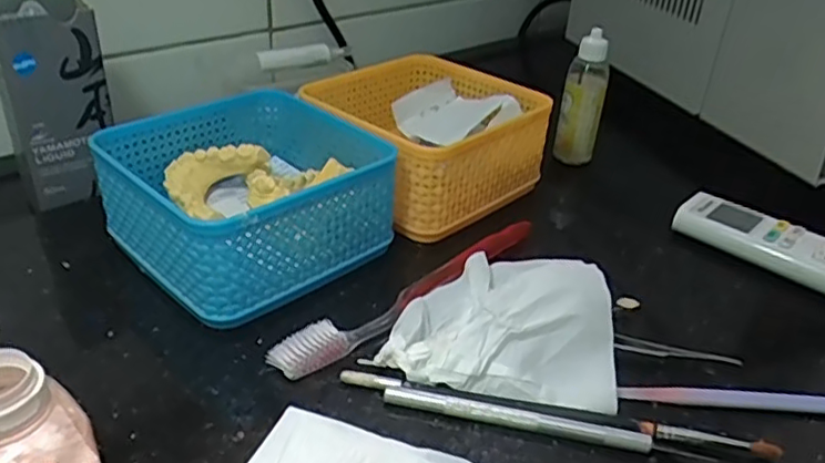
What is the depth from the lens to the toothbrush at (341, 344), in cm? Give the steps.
Opposite edges: (265, 362), (530, 230)
Real span parallel to the image plane: about 15.9 cm
Apparent span = sqrt((530 - 265)^2 + (362 - 230)^2) = 296 px
Focal length: about 680 px
Distance = focal length * real span / apparent span = 680 * 15.9 / 296 = 36.5 cm
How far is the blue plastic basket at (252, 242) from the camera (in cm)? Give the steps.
Opposite edges: (98, 192), (394, 192)
Real span parallel to the image plane: about 17.1 cm
Apparent span = 394 - 98 = 296 px
Distance = focal length * real span / apparent span = 680 * 17.1 / 296 = 39.3 cm
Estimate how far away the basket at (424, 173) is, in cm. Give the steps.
Opposite edges: (298, 96), (552, 98)
Real span parallel to the image plane: about 17.5 cm
Apparent span = sqrt((552 - 298)^2 + (98 - 96)^2) = 254 px
Distance = focal length * real span / apparent span = 680 * 17.5 / 254 = 46.9 cm
